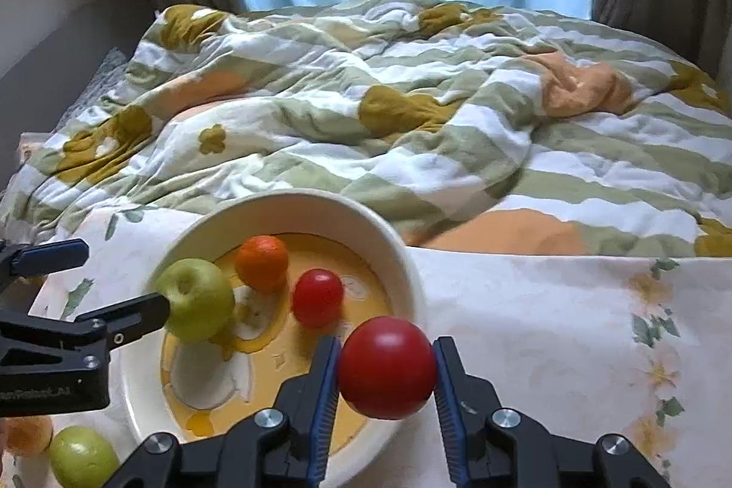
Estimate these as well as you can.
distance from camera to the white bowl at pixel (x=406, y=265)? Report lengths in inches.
Estimated at 7.7 in.
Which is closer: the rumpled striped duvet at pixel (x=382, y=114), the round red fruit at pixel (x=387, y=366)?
That would be the round red fruit.
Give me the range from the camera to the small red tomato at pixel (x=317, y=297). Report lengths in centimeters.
It's 20.2 cm away.
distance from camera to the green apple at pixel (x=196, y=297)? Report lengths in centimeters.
Somewhere near 19.4 cm.
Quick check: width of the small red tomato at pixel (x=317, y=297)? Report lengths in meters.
It measures about 0.030 m.
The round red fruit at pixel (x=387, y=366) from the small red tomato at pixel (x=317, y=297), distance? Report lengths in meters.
I'd say 0.110 m.
